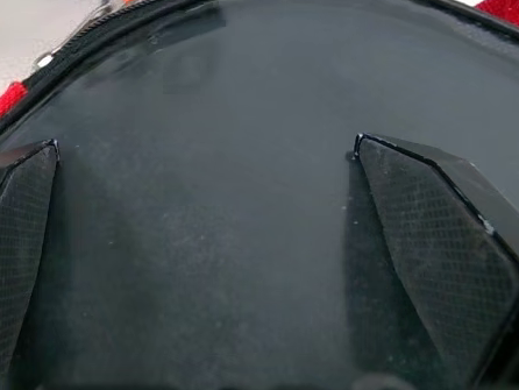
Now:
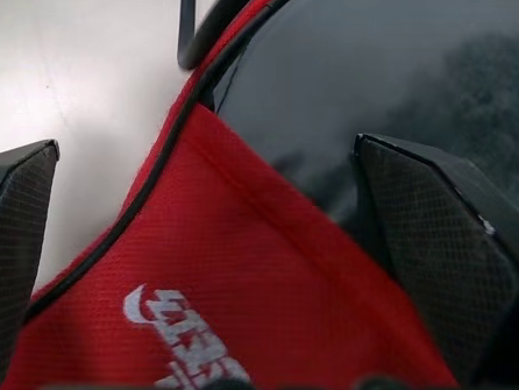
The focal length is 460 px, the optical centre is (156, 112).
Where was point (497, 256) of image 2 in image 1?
on the gripper
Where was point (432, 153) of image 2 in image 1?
on the gripper
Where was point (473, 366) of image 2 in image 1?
on the gripper
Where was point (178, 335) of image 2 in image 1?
out of view
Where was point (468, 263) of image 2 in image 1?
on the gripper
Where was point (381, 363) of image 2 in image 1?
on the gripper
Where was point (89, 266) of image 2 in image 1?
on the gripper
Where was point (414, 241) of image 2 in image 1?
on the gripper
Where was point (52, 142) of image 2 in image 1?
on the gripper
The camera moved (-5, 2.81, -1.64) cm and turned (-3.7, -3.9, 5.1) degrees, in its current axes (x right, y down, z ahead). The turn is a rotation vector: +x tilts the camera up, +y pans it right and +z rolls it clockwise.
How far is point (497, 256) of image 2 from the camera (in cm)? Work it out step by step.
In image 1: it moves with the camera, so can't triangulate
Depth by eye ≈ 6.2 cm
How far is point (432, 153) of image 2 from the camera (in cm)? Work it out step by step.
In image 1: it moves with the camera, so can't triangulate
Depth by eye ≈ 8.0 cm
